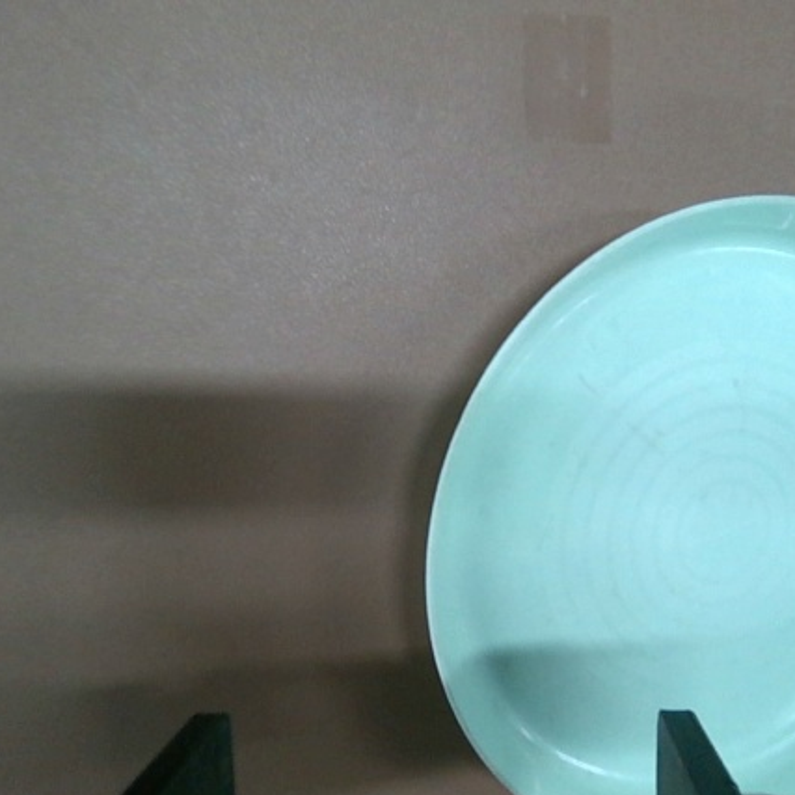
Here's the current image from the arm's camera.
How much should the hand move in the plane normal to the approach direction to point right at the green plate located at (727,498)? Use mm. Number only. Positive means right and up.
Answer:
[79, 46]
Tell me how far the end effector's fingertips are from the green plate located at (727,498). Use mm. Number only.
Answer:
104
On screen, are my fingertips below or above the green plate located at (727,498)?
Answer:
below
